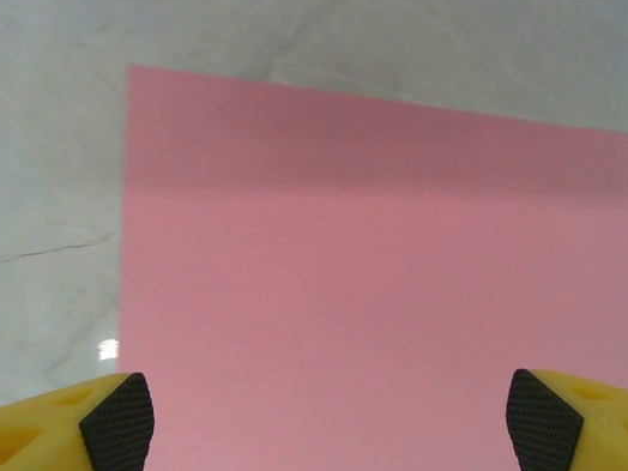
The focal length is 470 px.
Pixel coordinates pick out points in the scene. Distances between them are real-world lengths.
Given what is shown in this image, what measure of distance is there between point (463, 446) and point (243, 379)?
79 millimetres

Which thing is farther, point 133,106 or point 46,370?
point 46,370

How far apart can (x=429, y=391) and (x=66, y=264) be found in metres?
0.128

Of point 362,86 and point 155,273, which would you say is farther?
point 155,273

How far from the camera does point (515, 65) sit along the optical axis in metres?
0.129

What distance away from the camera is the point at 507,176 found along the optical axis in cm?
13.8

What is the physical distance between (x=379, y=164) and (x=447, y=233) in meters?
0.030

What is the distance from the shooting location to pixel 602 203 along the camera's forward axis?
0.453 ft

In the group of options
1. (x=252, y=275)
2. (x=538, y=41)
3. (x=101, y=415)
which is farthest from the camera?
(x=252, y=275)

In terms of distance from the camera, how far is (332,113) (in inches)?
5.37

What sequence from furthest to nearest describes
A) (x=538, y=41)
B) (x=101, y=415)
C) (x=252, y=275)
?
1. (x=252, y=275)
2. (x=538, y=41)
3. (x=101, y=415)

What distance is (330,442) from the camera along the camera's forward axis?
0.167 meters

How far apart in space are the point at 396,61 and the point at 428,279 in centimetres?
6.7

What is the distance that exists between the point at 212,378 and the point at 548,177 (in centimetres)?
12.6

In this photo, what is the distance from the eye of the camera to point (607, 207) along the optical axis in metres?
0.138

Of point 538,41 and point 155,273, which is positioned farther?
point 155,273

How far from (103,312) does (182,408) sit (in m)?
0.043

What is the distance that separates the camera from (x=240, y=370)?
0.162 metres

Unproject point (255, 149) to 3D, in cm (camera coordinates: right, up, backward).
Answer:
(-1.7, 2.6, -14.1)

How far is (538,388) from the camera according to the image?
0.081 meters

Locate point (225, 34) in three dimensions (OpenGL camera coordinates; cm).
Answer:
(-2.5, 5.8, -13.2)

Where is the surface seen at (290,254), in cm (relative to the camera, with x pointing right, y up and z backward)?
(-0.7, -0.6, -14.9)

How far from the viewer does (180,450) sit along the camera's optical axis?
6.80 inches
